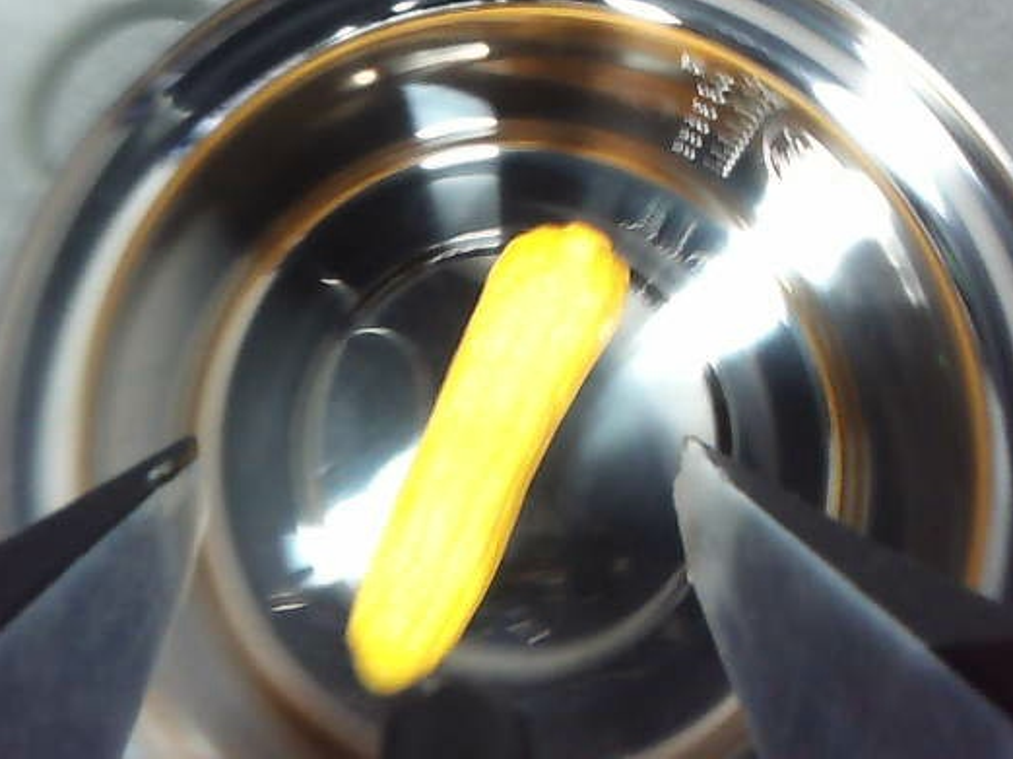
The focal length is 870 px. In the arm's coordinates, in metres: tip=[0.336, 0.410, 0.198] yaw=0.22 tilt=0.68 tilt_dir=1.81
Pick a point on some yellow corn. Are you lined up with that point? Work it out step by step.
Yellow corn: at (495, 428)
Where the gripper would land if lowered straight down: (442, 503)
Gap right in the image ≈ 0.015 m
Gap up in the image ≈ 0.019 m
Image right, in the arm's axes = (cos(yaw), sin(yaw)) = (cos(0.22), sin(0.22)) = (0.976, 0.218)
Image up, in the arm's axes = (-sin(yaw), cos(yaw)) = (-0.218, 0.976)
Move = gap right * image right + gap up * image up = 0.015 * (0.976, 0.218) + 0.019 * (-0.218, 0.976) = (0.010, 0.022) m
Goal = tip + move = (0.336, 0.410) + (0.010, 0.022) = (0.346, 0.432) m
Distance to move = sqrt(0.010^2 + 0.022^2) = 0.024 m
Lined up (within 0.02 m)? 0.024 >= 0.02, so no
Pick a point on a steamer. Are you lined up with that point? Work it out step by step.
Steamer: at (57, 315)
Where the gripper would land if lowered straight down: (442, 503)
Gap right in the image ≈ -0.087 m
Gap up in the image ≈ 0.037 m
Image right, in the arm's axes = (cos(yaw), sin(yaw)) = (cos(0.22), sin(0.22)) = (0.976, 0.218)
Image up, in the arm's axes = (-sin(yaw), cos(yaw)) = (-0.218, 0.976)
Move = gap right * image right + gap up * image up = -0.087 * (0.976, 0.218) + 0.037 * (-0.218, 0.976) = (-0.093, 0.017) m
Goal = tip + move = (0.336, 0.410) + (-0.093, 0.017) = (0.243, 0.427) m
Distance to move = sqrt((-0.093)^2 + 0.017^2) = 0.095 m
Lined up (within 0.02 m)? 0.095 >= 0.02, so no
